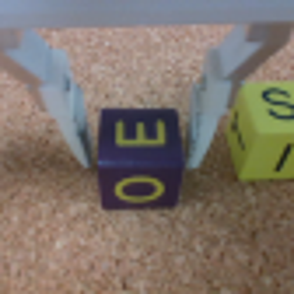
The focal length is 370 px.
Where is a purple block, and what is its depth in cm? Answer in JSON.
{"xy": [141, 162], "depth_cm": 14.8}
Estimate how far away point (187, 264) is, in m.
0.155
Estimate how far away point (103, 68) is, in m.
0.237
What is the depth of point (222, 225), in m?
0.167
